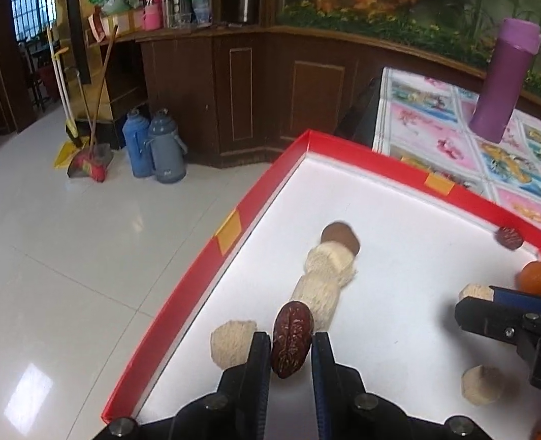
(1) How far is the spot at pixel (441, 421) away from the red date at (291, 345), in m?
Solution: 0.10 m
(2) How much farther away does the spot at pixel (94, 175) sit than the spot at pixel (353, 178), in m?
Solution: 1.30 m
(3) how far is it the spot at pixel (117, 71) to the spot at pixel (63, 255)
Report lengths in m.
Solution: 1.11 m
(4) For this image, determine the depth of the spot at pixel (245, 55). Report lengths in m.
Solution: 1.27 m
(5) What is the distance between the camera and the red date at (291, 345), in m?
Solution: 0.11 m
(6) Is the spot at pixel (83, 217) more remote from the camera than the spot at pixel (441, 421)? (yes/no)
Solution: yes
